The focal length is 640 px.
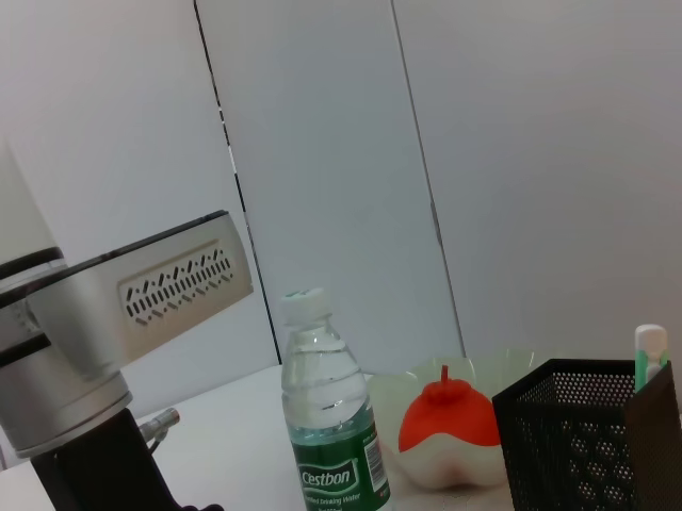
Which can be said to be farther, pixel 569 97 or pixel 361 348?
pixel 361 348

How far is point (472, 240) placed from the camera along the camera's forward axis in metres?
0.66

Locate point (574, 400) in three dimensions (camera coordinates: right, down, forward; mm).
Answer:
(138, 87, 396)

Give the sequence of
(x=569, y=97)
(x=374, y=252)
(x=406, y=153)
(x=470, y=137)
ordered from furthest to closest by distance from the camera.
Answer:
(x=374, y=252) → (x=406, y=153) → (x=470, y=137) → (x=569, y=97)

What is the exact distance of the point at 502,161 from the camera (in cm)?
60.9

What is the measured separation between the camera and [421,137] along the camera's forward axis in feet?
2.24

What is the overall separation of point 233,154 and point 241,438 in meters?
0.45

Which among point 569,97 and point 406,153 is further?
point 406,153

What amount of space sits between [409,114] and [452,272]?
0.572 feet

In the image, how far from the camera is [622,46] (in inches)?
19.62

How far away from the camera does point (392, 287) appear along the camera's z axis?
0.78m

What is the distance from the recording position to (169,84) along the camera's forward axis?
37.31 inches

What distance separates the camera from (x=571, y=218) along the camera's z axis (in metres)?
0.57

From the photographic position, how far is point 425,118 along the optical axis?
26.42 inches

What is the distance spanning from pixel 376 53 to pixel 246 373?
1.747 ft

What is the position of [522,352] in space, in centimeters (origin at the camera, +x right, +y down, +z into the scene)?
(16.5, 9.0, 61.3)

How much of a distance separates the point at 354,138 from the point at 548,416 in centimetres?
49.7

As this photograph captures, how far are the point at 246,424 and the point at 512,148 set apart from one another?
1.430 ft

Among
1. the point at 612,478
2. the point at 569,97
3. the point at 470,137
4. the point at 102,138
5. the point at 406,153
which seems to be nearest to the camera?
the point at 612,478

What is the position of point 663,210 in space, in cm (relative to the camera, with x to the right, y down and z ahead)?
(24.4, -3.7, 50.5)

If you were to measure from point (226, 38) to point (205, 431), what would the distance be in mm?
545

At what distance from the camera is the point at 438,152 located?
0.67 metres
